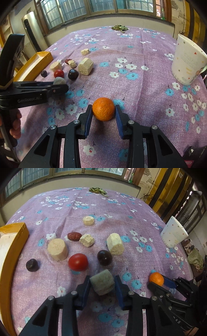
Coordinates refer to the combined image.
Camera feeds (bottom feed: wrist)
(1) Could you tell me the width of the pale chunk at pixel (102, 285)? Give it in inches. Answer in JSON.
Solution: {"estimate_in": 1.3}
